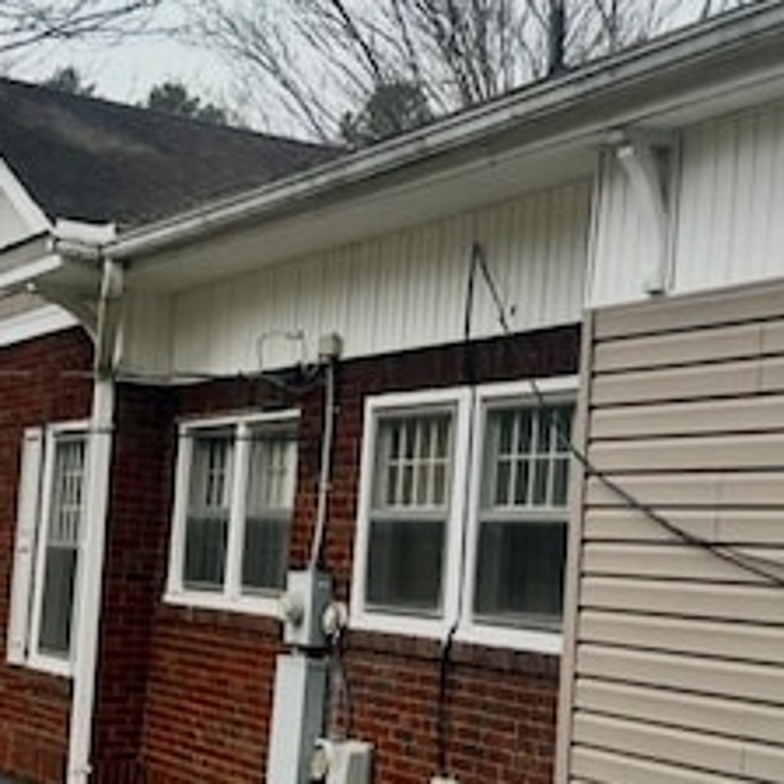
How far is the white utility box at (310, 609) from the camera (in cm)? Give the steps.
Edge pixels: (307, 568), (306, 650)
Physical size ~ 37.9 cm
Size in pixels = sqrt((307 - 306)**2 + (650 - 568)**2) = 82 px
Focal length ~ 1770 px
Depth = focal length * physical size / size in pixels = 1770 * 37.9 / 82 = 818.1 cm
